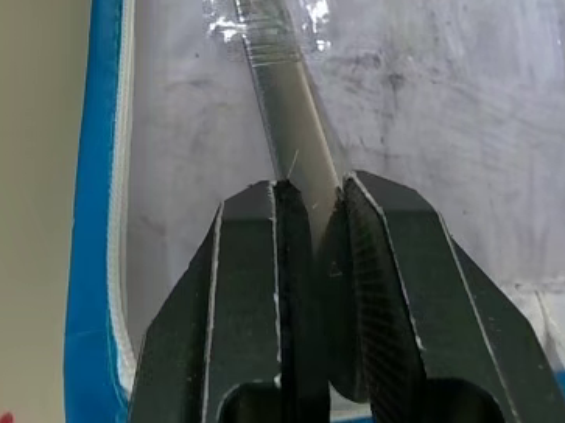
Pixel x=125, y=375 sits 10.4 cm from the camera.
From pixel x=481, y=339 to pixel x=210, y=305 it is 2.8 cm.
Of pixel x=481, y=339 and pixel x=271, y=178, the one in front from the camera's view is pixel x=481, y=339.
Pixel x=210, y=305 sits 6.6 cm from the camera.
The camera is separated from pixel x=189, y=195 by 10.9 cm.
